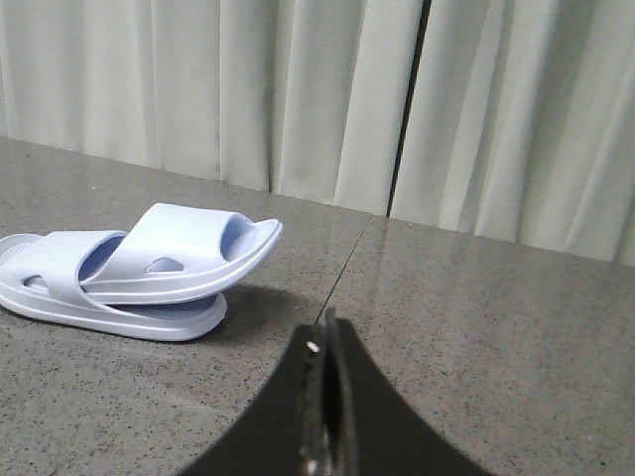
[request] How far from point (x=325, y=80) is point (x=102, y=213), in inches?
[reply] 14.5
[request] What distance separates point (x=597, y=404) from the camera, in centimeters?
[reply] 41.0
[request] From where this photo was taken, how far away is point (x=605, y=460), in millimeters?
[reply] 353
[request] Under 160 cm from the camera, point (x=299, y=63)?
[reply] yep
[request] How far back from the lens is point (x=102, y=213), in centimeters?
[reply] 65.3
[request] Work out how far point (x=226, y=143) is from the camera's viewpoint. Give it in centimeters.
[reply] 79.2
